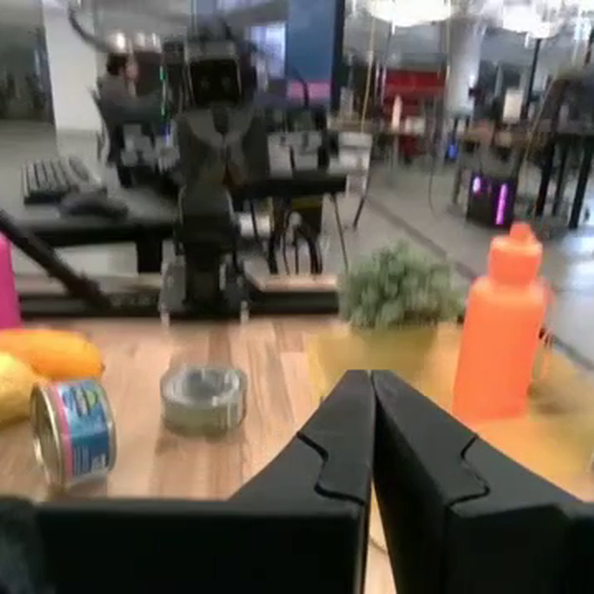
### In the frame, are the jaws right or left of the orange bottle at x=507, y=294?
Left

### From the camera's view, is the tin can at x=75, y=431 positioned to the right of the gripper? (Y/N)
N

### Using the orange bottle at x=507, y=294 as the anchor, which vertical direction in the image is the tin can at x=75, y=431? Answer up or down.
Down

